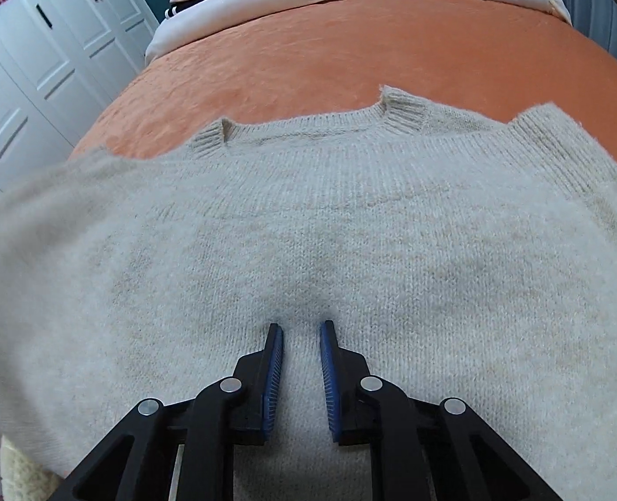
Input: Locate the ribbed neckline and estimate the distance from the camera (m). Return JSON.
Output: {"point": [400, 111], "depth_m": 0.17}
Input: Point to the orange blanket. Return JSON.
Output: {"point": [347, 45]}
Input: Where in the image do you see a small cream knit sweater, and how far from the camera (in m)? Return JSON.
Output: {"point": [347, 244], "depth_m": 0.12}
